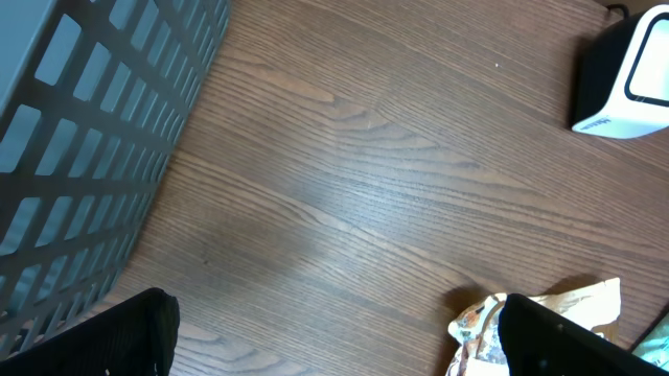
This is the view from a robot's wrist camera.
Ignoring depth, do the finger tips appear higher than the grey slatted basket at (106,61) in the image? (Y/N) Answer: N
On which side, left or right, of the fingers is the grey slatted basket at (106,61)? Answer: left
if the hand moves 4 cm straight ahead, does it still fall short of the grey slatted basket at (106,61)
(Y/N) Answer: Y
